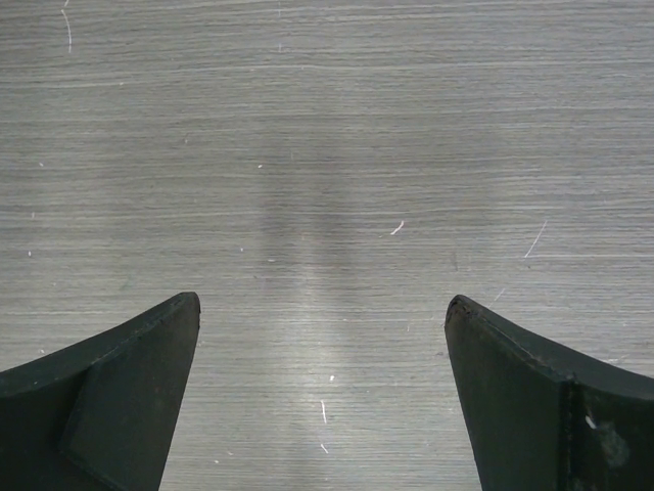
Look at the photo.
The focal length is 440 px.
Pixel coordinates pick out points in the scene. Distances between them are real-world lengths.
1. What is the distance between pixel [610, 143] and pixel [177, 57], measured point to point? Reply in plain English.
Approximately 0.294 metres.
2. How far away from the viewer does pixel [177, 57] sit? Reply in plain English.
Maybe 0.299 metres.
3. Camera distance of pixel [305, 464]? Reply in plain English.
I'd estimate 0.308 metres.
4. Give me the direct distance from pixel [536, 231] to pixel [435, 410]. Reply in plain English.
I'd say 0.140 metres.
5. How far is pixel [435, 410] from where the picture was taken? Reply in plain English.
It's about 0.302 metres away.
